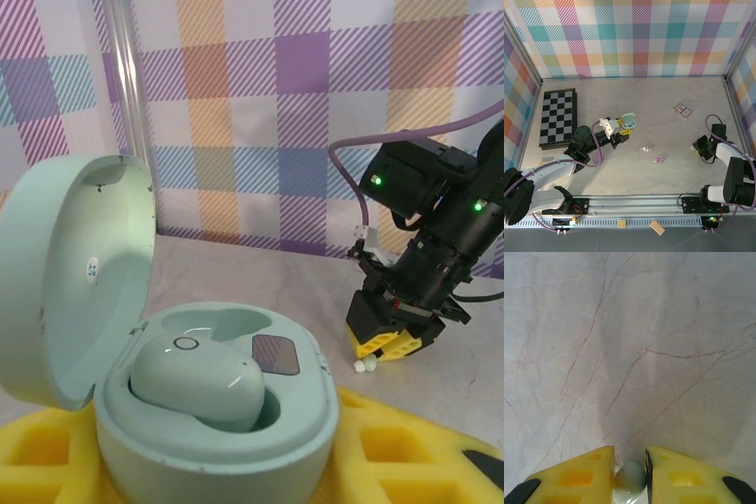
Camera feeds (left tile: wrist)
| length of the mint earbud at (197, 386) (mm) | 24 |
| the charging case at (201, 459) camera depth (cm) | 6.1 |
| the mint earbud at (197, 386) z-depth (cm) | 7.0 |
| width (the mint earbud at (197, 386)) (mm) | 14 |
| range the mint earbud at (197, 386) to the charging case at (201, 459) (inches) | 0.5 |
